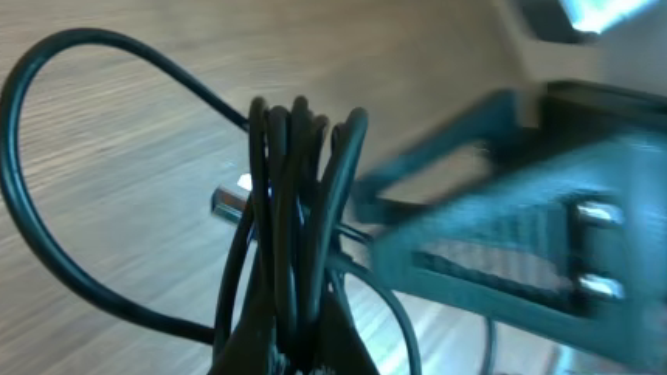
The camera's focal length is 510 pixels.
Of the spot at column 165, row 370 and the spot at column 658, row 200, the spot at column 165, row 370 is lower.
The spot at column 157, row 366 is zero centimetres above the table.
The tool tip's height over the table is twenty centimetres.
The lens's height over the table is twenty-seven centimetres.
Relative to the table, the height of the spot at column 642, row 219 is twenty-four centimetres.
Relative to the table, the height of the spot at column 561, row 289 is twenty-one centimetres.
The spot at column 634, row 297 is twenty-three centimetres above the table.
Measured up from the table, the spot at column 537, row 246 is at twenty-one centimetres.
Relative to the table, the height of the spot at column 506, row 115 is nineteen centimetres.
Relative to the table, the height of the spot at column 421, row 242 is nineteen centimetres.
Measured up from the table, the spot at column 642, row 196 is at twenty-four centimetres.
